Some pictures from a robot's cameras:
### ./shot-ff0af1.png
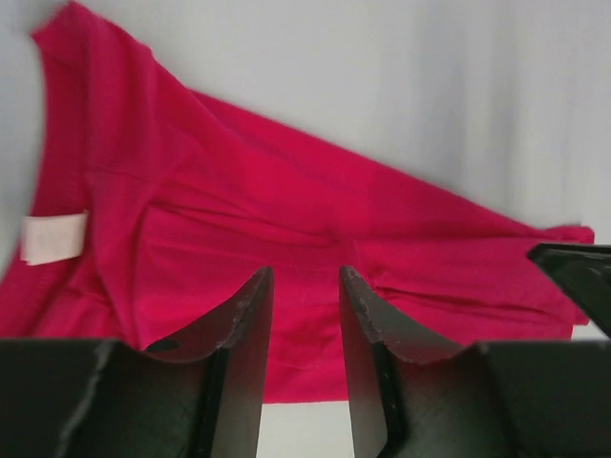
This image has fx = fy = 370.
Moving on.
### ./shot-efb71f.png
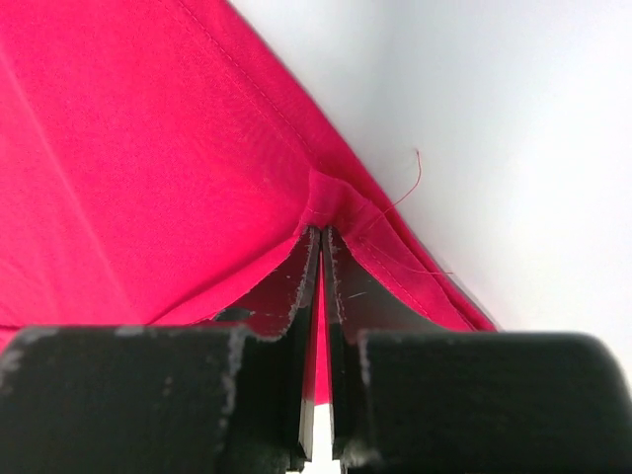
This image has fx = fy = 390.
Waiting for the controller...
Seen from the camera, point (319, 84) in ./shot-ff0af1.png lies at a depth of 26.7 centimetres.
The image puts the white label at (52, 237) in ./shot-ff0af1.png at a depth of 18.7 centimetres.
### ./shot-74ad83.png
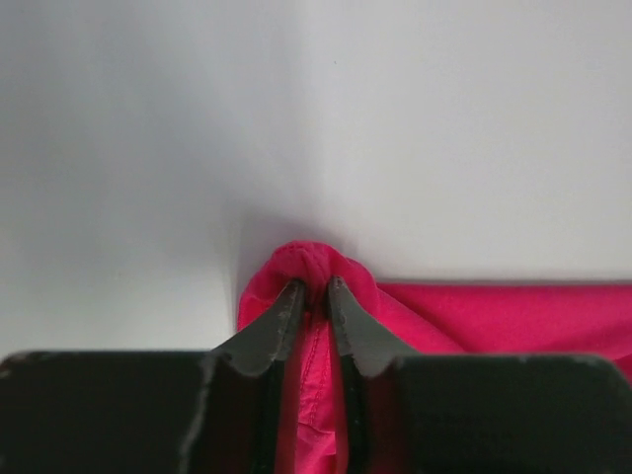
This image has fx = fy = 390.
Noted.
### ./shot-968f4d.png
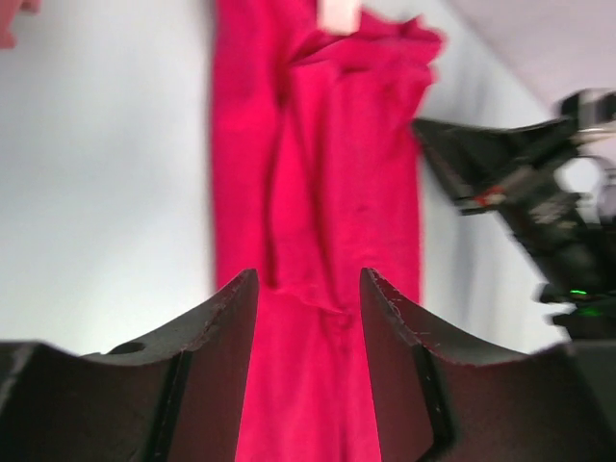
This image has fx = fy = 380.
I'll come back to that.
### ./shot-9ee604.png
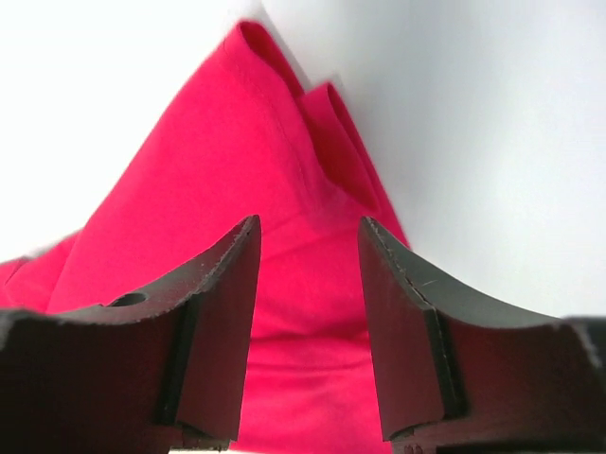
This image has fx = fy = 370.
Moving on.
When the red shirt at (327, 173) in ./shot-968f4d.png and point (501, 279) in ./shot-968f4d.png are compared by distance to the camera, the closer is the red shirt at (327, 173) in ./shot-968f4d.png.
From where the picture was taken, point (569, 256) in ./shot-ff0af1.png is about 22.0 centimetres away.
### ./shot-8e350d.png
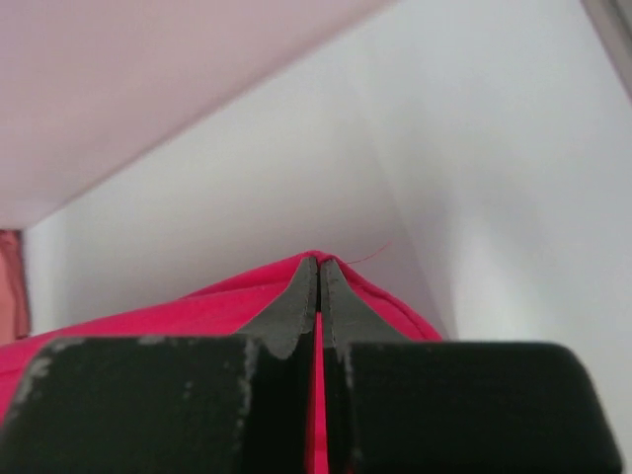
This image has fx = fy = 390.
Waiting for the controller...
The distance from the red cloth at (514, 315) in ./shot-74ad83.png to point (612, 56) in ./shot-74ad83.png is 12.8 centimetres.
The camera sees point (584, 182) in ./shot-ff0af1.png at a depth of 48.4 centimetres.
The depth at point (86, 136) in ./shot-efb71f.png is 20.1 centimetres.
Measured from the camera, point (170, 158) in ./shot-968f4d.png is 21.1 centimetres away.
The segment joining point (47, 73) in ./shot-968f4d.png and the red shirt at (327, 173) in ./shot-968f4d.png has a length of 15.7 centimetres.
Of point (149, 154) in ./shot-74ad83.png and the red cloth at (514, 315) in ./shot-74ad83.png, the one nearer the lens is point (149, 154) in ./shot-74ad83.png.
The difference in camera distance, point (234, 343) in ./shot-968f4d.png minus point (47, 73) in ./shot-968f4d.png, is -6.9 centimetres.
